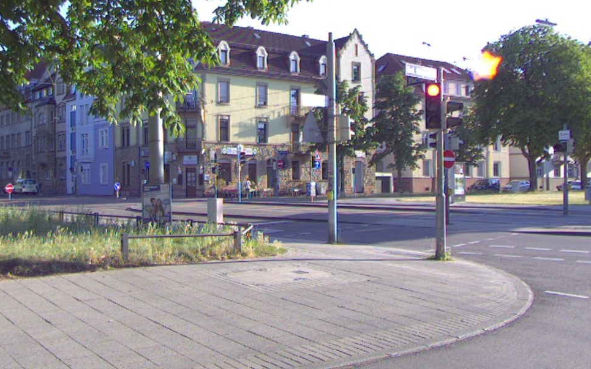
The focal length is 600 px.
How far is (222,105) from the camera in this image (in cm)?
5644

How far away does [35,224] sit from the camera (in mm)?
13259

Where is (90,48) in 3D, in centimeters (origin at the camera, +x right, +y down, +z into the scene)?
(-398, -256, 1125)

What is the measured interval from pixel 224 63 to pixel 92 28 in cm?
4648

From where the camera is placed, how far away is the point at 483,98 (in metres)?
68.6

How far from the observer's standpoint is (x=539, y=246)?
13510mm

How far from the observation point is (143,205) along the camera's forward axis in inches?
529

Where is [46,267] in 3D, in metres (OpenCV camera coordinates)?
(-3.32, 1.08, 7.67)

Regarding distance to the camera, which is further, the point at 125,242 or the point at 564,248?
the point at 564,248

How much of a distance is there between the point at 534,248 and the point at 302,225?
7.00 metres

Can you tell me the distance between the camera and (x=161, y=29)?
10.2 metres

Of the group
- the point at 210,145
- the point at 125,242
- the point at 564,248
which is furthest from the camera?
the point at 210,145

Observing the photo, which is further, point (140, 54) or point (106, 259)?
point (140, 54)

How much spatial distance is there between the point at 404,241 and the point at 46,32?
9215 mm

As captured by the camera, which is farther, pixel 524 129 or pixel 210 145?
pixel 524 129

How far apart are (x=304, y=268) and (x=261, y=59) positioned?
52.9 m

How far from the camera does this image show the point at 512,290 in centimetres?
820

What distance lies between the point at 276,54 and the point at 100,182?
23652 mm

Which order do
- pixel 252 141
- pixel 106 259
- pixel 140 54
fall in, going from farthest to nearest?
pixel 252 141, pixel 140 54, pixel 106 259

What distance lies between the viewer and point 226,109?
56.8 meters

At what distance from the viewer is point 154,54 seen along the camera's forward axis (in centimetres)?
1136

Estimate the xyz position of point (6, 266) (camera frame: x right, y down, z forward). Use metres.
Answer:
(-3.78, 1.05, 7.42)

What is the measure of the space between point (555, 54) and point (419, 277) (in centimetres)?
5974
